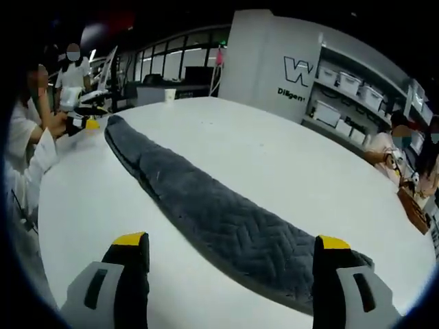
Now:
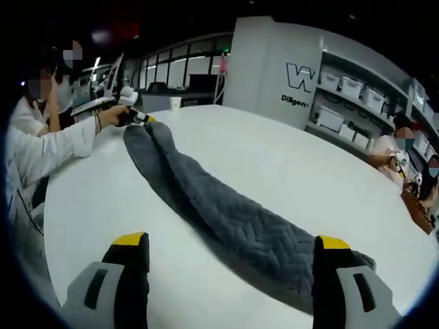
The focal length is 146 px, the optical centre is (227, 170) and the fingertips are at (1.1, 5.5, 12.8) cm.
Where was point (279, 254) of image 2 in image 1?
[276, 260]
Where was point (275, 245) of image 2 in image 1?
[272, 249]
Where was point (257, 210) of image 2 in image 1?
[252, 209]
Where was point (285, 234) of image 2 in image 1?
[283, 236]
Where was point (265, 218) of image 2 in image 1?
[261, 219]
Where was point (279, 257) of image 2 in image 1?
[275, 264]
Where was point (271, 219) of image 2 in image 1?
[267, 220]
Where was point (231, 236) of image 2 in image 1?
[225, 239]
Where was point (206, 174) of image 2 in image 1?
[194, 169]
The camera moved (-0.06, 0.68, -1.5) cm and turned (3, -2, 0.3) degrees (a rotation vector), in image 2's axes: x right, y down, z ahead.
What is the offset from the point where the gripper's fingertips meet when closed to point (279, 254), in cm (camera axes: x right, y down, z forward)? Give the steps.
In image 1: (276, 260)
Lens distortion: too large to triangulate
Estimated depth: about 14.1 cm
Right of the camera: about 6.0 cm
Down from the camera: about 9.7 cm
Offset = (right, down, depth) - fingertips = (6.0, 9.7, 14.1) - (1.1, 5.5, 12.8) = (4.9, 4.2, 1.3) cm
Between the fingers? no
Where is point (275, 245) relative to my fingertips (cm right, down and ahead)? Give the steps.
In image 1: (272, 249)
Lens distortion: too large to triangulate
Estimated depth: about 15.3 cm
Right of the camera: about 5.7 cm
Down from the camera: about 9.0 cm
Offset = (right, down, depth) - fingertips = (5.7, 9.0, 15.3) - (1.1, 5.5, 12.8) = (4.6, 3.5, 2.5) cm
Between the fingers? no
